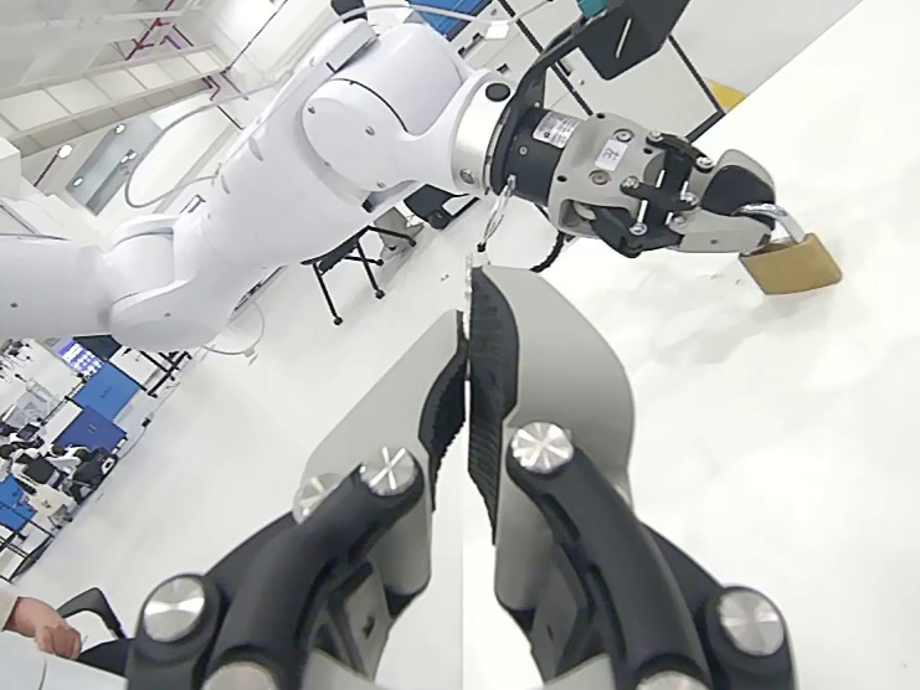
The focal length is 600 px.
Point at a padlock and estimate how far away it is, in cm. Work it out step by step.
Location: (789, 267)
Edges: (750, 274), (803, 235)
Size in pixels = √((803 - 750)² + (274 - 235)²) = 66 px
True size ≈ 3.4 cm
Distance from the camera = focal length × true size / size in pixels = 600 × 3.4 / 66 = 30.9 cm
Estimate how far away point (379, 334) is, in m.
3.179
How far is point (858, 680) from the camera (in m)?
0.193
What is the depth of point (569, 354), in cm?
9.8
